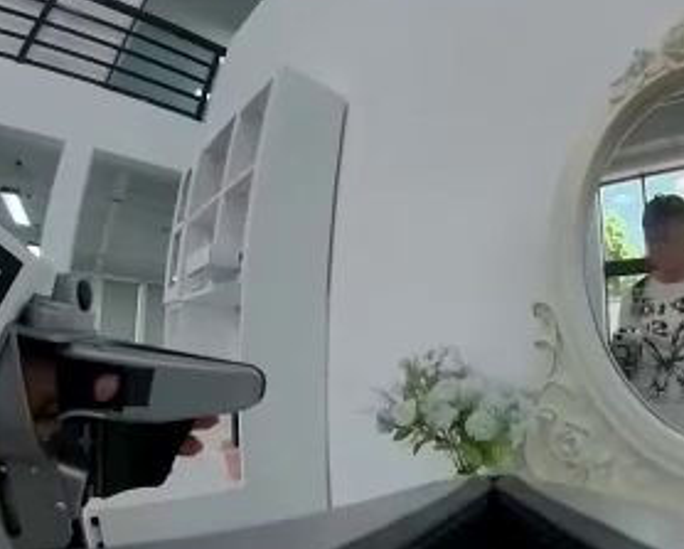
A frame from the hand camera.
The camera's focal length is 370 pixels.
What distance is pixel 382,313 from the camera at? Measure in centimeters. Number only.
89
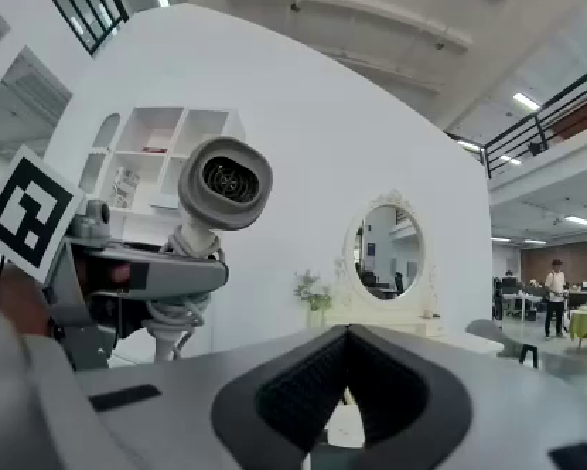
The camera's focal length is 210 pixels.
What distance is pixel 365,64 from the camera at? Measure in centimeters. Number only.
390
